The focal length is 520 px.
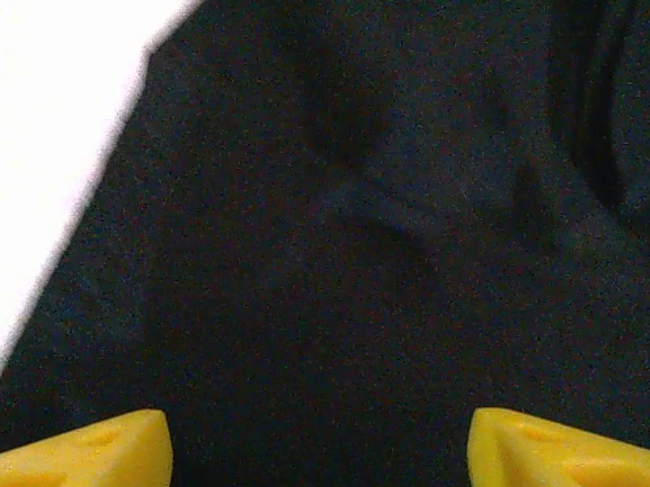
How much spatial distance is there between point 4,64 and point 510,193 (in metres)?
0.123

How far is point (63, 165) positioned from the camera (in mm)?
110

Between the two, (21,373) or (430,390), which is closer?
(21,373)

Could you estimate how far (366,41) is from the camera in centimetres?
13.1

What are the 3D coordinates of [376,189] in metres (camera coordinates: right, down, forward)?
(0.013, -0.013, 0.128)

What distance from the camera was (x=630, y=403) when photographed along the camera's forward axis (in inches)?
5.41

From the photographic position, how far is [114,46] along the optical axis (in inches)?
4.60

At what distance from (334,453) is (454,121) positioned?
0.283 ft

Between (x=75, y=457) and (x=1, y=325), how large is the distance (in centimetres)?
4.6

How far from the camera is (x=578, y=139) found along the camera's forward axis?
13.9 cm

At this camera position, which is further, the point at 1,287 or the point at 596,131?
the point at 596,131

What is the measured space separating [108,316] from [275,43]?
7.5cm

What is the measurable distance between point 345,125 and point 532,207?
0.053 m

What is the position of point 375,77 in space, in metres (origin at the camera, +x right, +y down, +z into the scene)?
(0.013, -0.042, 0.130)

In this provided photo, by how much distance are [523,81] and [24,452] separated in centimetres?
13.7

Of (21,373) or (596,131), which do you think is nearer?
(21,373)

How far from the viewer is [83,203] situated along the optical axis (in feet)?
0.362

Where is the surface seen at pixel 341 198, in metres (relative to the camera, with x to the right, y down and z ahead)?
(0.004, -0.011, 0.125)

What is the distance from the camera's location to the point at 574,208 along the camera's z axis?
13.6 cm

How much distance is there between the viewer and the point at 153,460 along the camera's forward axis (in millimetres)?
85

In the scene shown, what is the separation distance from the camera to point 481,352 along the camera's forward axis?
0.427 ft
